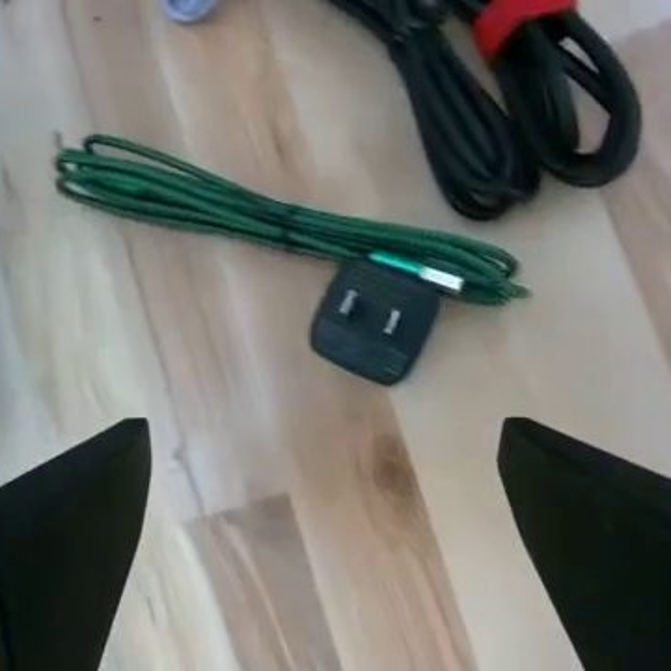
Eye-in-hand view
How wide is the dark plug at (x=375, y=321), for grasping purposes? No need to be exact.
3 cm.
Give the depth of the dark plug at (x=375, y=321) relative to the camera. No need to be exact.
17 cm.
